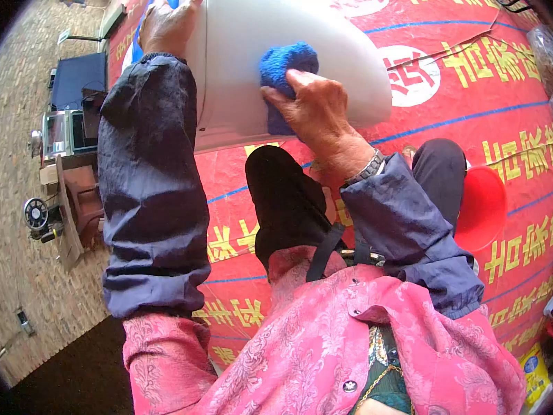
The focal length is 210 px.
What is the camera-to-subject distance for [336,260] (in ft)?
1.159

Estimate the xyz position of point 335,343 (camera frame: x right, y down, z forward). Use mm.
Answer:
(52, 123, 159)

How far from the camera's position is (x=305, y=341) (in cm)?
16.7

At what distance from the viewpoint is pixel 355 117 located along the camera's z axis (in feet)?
2.740

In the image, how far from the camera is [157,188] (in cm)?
17.2

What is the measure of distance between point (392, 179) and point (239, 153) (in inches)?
36.49

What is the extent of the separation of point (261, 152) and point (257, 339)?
452 millimetres

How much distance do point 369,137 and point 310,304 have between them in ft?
2.679

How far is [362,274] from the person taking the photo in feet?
0.870

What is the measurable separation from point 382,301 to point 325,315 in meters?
0.072

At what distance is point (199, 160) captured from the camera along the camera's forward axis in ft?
3.897

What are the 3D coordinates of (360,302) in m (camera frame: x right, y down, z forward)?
(0.090, 0.102, 0.201)

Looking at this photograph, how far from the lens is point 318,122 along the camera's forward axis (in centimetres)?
21.6

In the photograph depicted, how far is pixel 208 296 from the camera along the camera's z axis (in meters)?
1.384

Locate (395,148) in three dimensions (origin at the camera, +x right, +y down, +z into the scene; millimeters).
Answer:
(507, -254, 785)

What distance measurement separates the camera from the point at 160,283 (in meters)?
0.163
